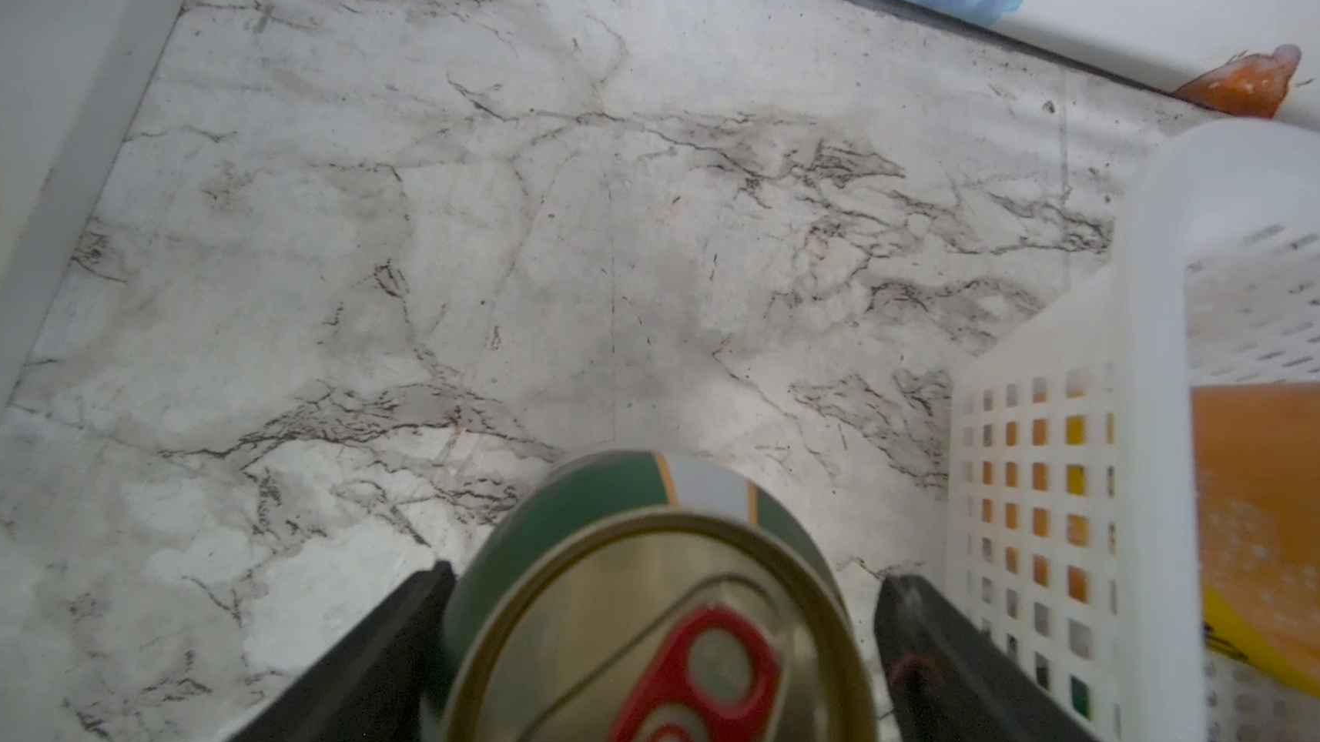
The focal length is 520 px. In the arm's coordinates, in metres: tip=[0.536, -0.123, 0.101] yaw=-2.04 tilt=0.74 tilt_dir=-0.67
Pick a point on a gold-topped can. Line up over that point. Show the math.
Gold-topped can: at (639, 666)
Spot straight below the gripper: (665, 598)
Gap right in the image: about -0.009 m
Gap up in the image: about 0.001 m
Image right, in the arm's axes = (cos(yaw), sin(yaw)) = (cos(-2.04), sin(-2.04)) = (-0.452, -0.892)
Image up, in the arm's axes = (-sin(yaw), cos(yaw)) = (0.892, -0.452)
Move = gap right * image right + gap up * image up = -0.009 * (-0.452, -0.892) + 0.001 * (0.892, -0.452) = (0.005, 0.008) m
Target = tip + move = (0.536, -0.123) + (0.005, 0.008) = (0.541, -0.115) m
Distance to move = sqrt(0.005^2 + 0.008^2) = 0.009 m
Lined up before moving (within 0.02 m)? 0.009 < 0.02, so yes
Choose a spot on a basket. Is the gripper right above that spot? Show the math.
Basket: at (1159, 394)
Spot straight below the gripper: (665, 598)
Gap right in the image: about 0.082 m
Gap up in the image: about 0.033 m
Image right, in the arm's axes = (cos(yaw), sin(yaw)) = (cos(-2.04), sin(-2.04)) = (-0.452, -0.892)
Image up, in the arm's axes = (-sin(yaw), cos(yaw)) = (0.892, -0.452)
Move = gap right * image right + gap up * image up = 0.082 * (-0.452, -0.892) + 0.033 * (0.892, -0.452) = (-0.008, -0.088) m
Target = tip + move = (0.536, -0.123) + (-0.008, -0.088) = (0.528, -0.211) m
Distance to move = sqrt((-0.008)^2 + (-0.088)^2) = 0.088 m
Lined up (within 0.02 m)? 0.088 >= 0.02, so no
